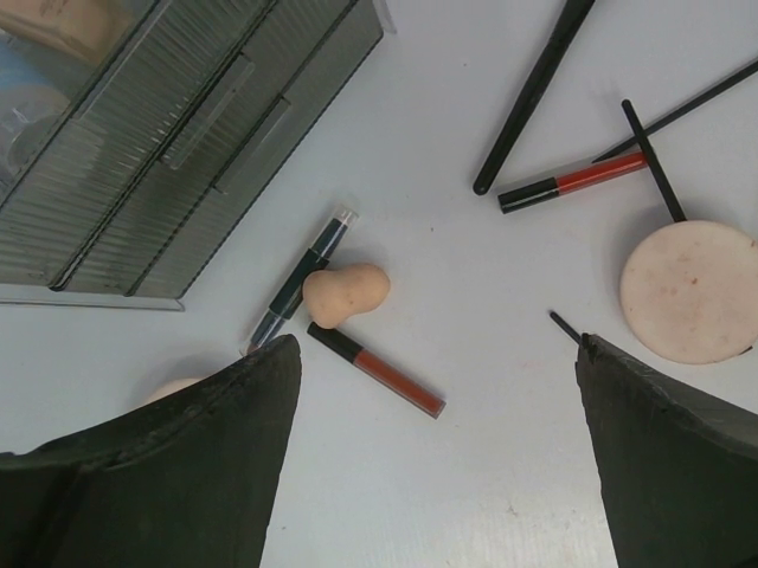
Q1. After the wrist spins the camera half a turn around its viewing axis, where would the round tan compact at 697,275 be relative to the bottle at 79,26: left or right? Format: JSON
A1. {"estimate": "left"}

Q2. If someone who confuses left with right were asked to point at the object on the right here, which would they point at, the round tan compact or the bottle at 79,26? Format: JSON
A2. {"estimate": "the bottle"}

